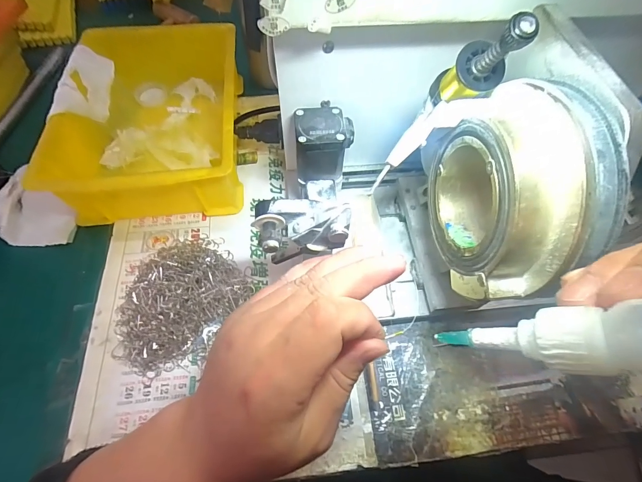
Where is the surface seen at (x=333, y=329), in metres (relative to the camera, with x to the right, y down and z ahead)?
(0.006, 0.039, 0.144)

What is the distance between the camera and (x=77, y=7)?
52.7 cm

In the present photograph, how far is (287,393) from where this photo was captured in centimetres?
14.0

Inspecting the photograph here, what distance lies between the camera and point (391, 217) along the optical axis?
0.33 meters

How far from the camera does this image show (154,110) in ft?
1.44

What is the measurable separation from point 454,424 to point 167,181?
12.37 inches

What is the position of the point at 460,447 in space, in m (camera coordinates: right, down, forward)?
(0.110, 0.163, 0.256)

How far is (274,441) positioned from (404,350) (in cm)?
17.2

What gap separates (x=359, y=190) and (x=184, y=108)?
257mm

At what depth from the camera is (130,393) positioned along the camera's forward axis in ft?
0.88

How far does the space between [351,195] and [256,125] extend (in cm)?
13.0

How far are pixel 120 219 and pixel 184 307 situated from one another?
0.13m

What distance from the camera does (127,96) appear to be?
42.0cm

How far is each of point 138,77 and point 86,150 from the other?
147mm

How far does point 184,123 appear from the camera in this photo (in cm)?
39.3

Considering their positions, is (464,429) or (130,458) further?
(464,429)

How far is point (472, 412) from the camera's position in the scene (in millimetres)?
267

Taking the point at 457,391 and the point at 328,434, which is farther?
the point at 457,391

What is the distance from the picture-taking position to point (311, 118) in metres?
0.27

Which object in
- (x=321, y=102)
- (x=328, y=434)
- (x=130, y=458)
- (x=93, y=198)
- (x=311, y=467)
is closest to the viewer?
(x=328, y=434)

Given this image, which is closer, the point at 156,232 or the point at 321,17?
the point at 321,17

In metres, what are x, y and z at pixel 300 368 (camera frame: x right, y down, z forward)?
(-0.009, 0.055, 0.140)

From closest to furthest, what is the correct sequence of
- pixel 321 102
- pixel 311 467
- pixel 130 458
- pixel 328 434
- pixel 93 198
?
pixel 328 434, pixel 130 458, pixel 311 467, pixel 321 102, pixel 93 198
